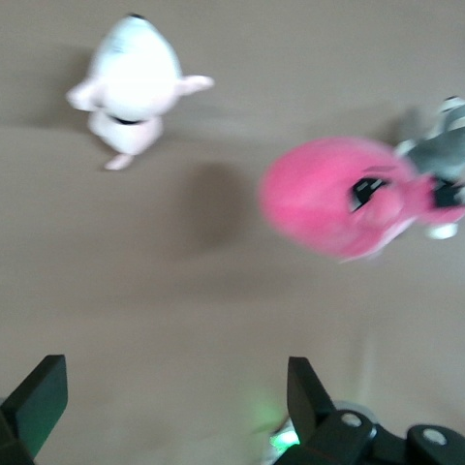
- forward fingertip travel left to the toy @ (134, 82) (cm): 27
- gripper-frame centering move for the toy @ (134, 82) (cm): 6 left, 21 up
